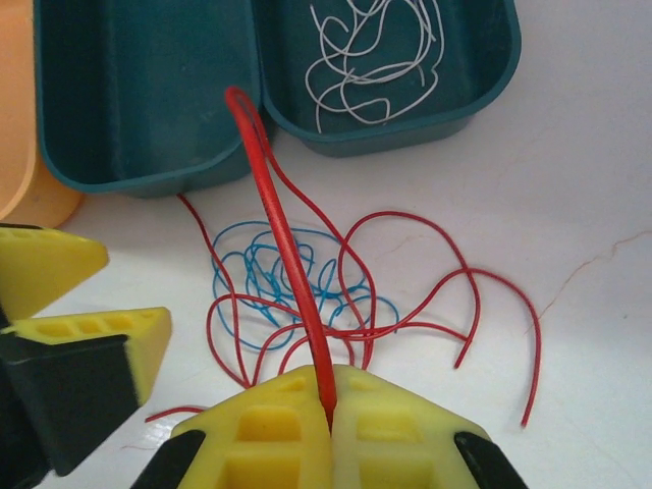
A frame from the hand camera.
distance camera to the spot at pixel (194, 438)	6.2 cm
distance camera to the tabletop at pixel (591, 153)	28.4 cm
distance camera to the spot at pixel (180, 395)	30.2 cm
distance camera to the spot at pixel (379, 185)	30.3 cm
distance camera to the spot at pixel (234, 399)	7.4 cm
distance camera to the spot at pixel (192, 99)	33.2 cm
